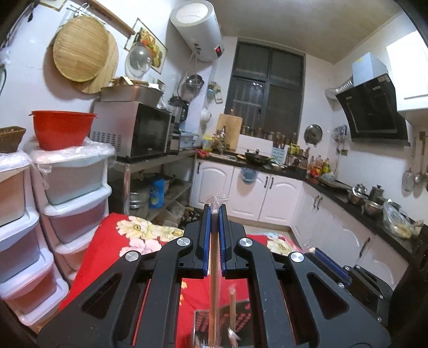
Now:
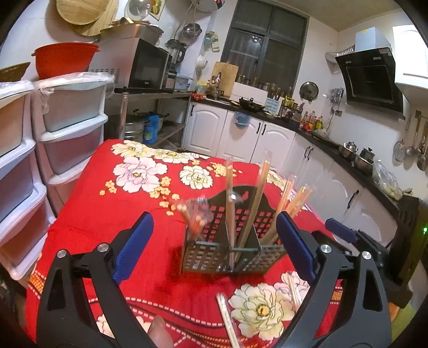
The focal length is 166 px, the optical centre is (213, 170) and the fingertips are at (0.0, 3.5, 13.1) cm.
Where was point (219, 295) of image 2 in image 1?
out of view
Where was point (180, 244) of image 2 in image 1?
[188, 332]
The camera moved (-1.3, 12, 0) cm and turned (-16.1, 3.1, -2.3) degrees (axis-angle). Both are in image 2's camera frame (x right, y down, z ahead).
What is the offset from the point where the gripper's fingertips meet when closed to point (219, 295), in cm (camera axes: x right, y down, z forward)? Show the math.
Match in image 1: out of view, so can't triangulate
Depth by eye ≈ 22.0 cm
Right of the camera ≈ 1.0 cm
Down from the camera ≈ 21.0 cm
Offset = (right, down, depth) - fingertips = (1.0, 21.0, 22.0) - (0.0, 3.5, 13.1) = (1.0, 17.5, 8.9) cm
Between the fingers? no
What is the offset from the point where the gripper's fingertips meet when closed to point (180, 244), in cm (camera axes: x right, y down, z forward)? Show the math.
Match in image 1: (188, 332)
Lens distortion: too large to triangulate
Depth by eye ≈ 30.3 cm
Right of the camera ≈ -6.7 cm
Down from the camera ≈ 14.6 cm
Offset = (right, down, depth) - fingertips = (-6.7, 14.6, 30.3) - (0.0, 3.5, 13.1) = (-6.7, 11.1, 17.2) cm
Between the fingers? no
